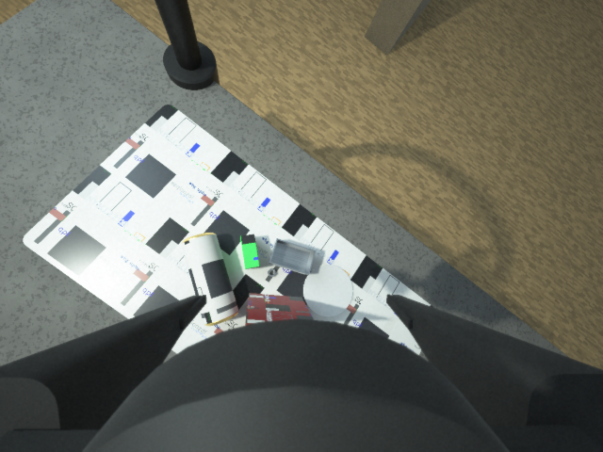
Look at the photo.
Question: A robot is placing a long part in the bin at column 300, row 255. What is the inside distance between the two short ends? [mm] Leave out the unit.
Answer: 64

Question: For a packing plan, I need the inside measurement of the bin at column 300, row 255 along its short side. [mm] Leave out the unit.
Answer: 37

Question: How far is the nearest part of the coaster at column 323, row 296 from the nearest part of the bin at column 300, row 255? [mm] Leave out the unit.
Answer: 5

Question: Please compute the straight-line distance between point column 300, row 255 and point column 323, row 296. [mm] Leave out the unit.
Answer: 82

